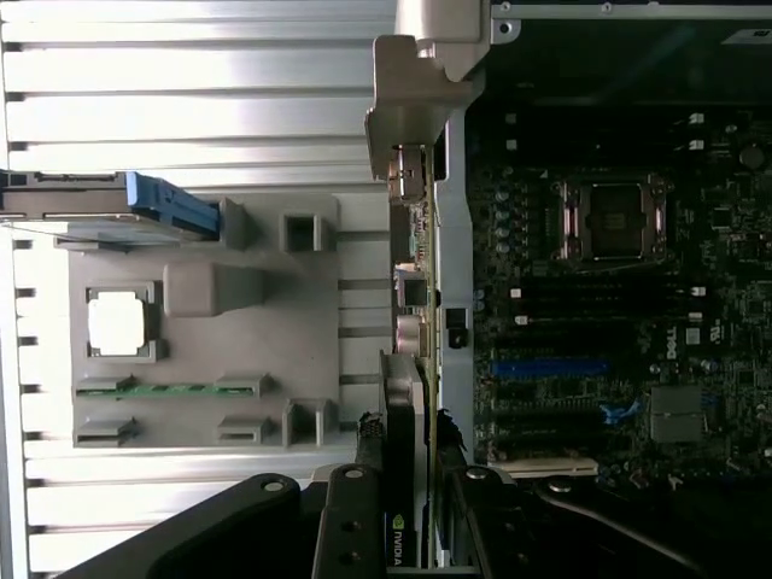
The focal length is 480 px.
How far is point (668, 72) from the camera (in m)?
0.318
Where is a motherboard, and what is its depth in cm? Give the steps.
Pixel: (623, 220)
Edges: (619, 107), (619, 485)
Size in pixels = 485 − 107 = 378 px
Real size ≈ 30.6 cm
Depth = focal length × real size ÷ size in pixels = 480 × 30.6 ÷ 378 = 38.9 cm
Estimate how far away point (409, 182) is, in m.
0.145
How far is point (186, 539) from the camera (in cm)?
8.0
